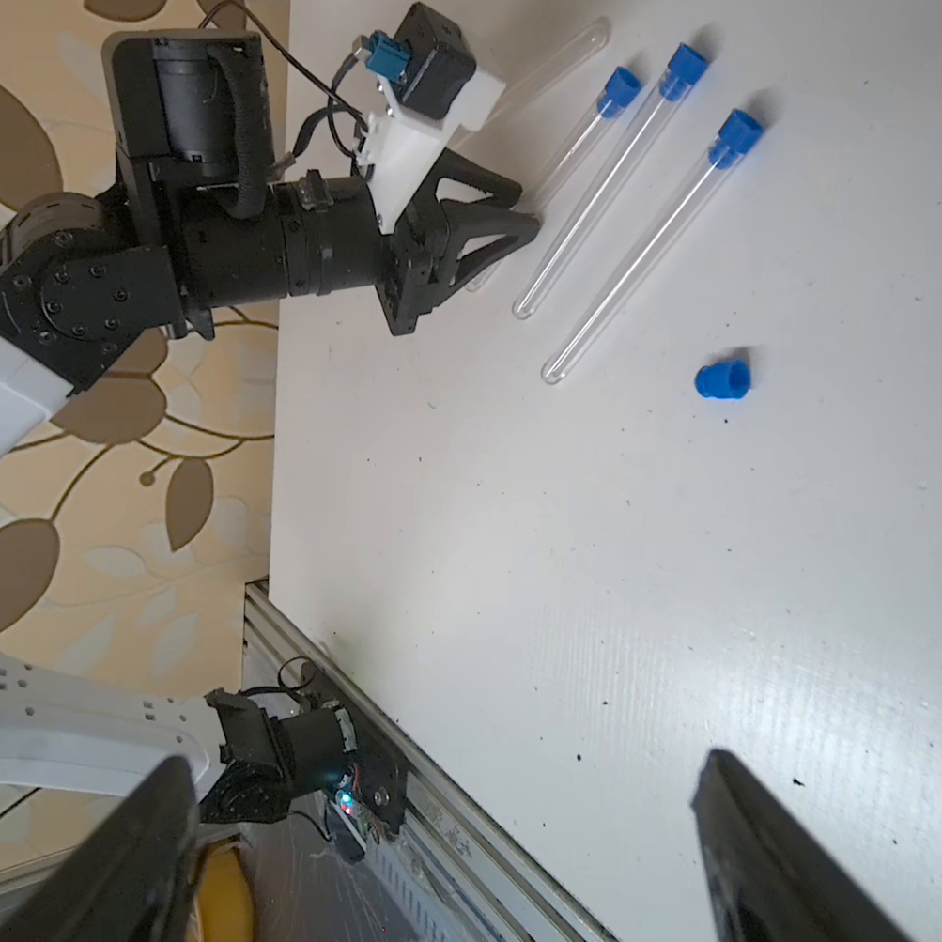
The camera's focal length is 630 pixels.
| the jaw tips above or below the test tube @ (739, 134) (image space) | below |
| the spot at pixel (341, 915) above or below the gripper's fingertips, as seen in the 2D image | below |
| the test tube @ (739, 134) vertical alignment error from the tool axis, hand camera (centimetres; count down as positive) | -7.4 |
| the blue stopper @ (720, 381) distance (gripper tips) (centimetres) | 23.7 |
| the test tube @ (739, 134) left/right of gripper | right |
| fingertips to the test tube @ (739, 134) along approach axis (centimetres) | 23.7 |
